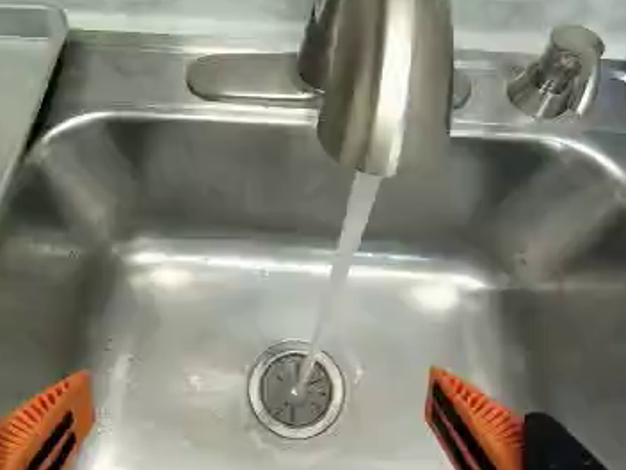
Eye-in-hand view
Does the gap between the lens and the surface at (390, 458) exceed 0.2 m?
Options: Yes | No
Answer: Yes
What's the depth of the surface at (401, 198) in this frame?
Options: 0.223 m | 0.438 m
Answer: 0.438 m
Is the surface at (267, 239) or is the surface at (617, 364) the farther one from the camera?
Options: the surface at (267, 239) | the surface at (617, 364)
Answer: the surface at (267, 239)
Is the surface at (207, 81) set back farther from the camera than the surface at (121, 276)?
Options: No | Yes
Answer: No
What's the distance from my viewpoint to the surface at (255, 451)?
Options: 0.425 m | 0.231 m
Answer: 0.425 m
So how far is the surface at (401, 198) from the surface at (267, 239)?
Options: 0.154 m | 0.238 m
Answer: 0.154 m
